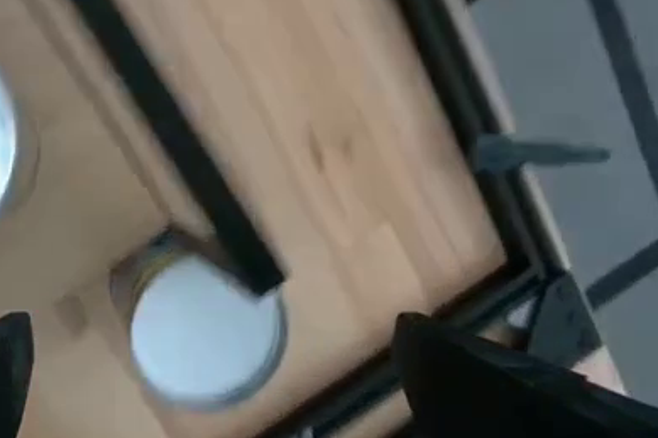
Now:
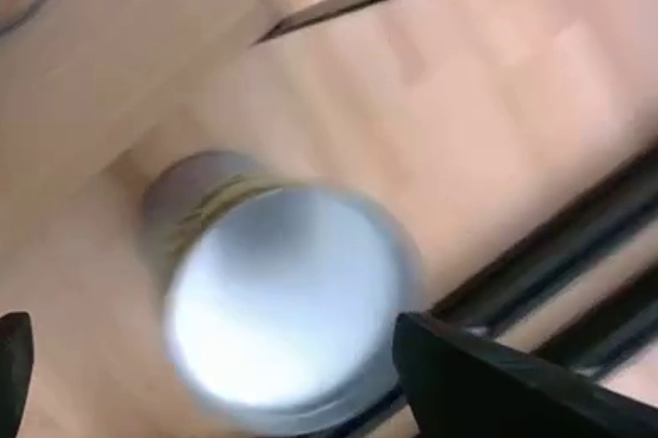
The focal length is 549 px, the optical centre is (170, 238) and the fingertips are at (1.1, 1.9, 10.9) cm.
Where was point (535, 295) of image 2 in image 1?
[344, 420]
